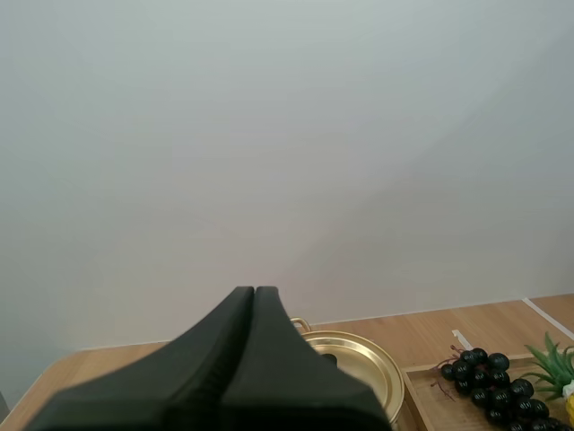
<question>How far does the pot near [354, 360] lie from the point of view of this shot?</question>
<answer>About 43.1 centimetres.</answer>
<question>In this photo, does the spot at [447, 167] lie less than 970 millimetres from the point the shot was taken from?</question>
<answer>Yes.</answer>
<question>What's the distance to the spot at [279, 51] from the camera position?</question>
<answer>About 46.1 centimetres.</answer>
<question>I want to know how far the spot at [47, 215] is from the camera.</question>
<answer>About 51.1 centimetres.</answer>
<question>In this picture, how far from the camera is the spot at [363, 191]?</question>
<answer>About 54.1 centimetres.</answer>
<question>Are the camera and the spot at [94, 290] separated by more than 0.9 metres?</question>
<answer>No.</answer>
